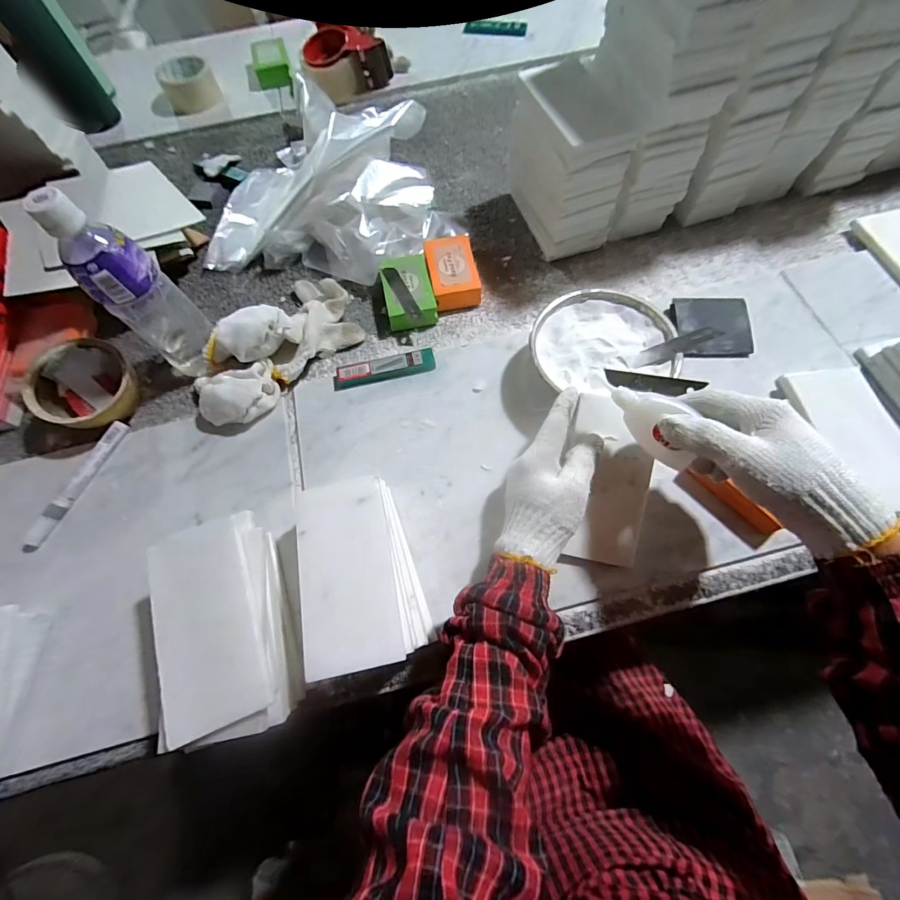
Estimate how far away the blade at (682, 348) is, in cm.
41.6
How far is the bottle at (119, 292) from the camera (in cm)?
41.0
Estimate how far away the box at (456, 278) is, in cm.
51.8
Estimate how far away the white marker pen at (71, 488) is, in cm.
42.5
